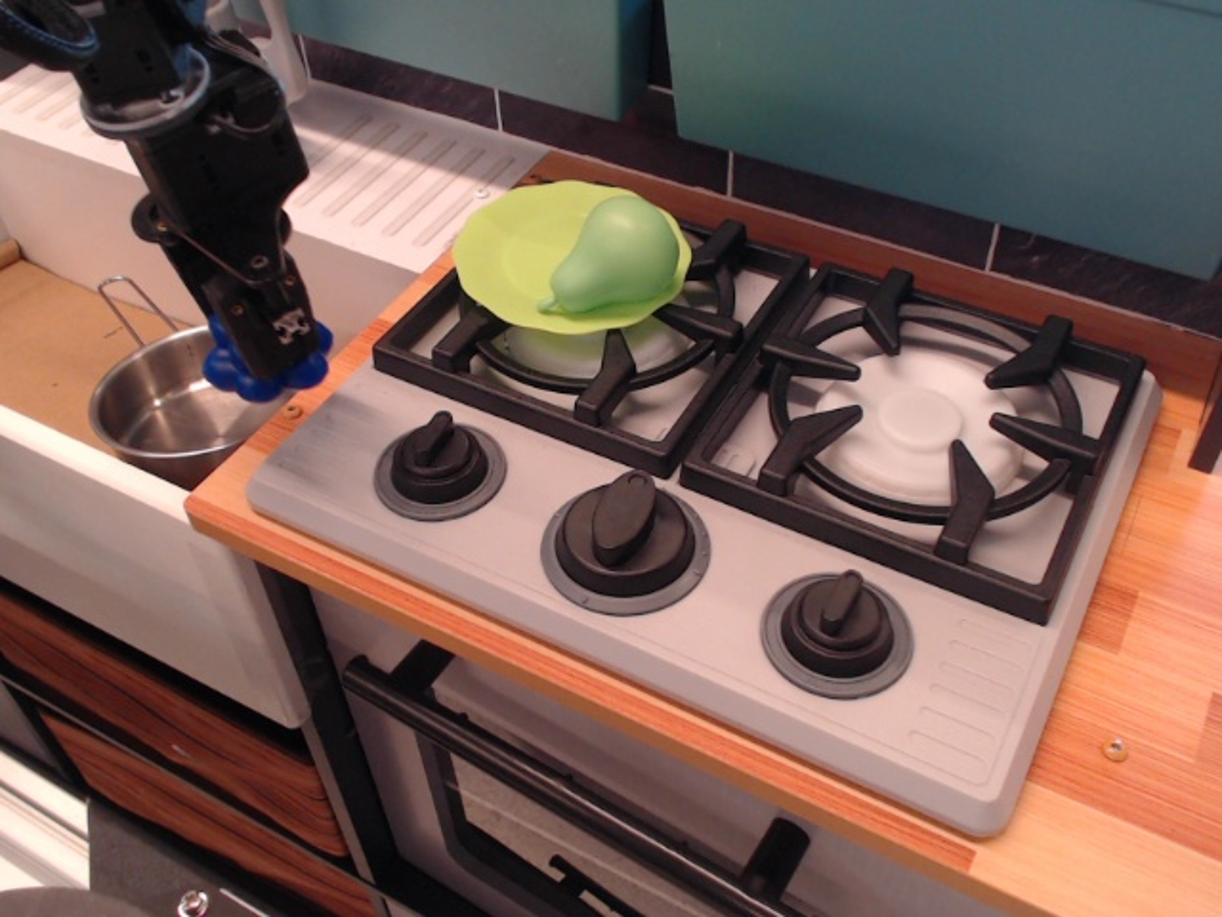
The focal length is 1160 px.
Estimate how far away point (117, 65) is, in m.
0.331
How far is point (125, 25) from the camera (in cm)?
32.2
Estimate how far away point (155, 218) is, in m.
0.410
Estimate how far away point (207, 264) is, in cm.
43.2
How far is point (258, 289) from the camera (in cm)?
36.5
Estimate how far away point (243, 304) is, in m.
0.384
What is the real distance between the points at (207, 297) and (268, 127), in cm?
9.4
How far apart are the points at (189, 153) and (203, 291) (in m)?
0.089
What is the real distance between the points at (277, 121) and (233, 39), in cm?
2.8
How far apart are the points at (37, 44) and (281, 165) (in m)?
0.080
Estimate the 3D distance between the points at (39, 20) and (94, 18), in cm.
2.5
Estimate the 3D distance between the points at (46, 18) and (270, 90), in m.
0.066
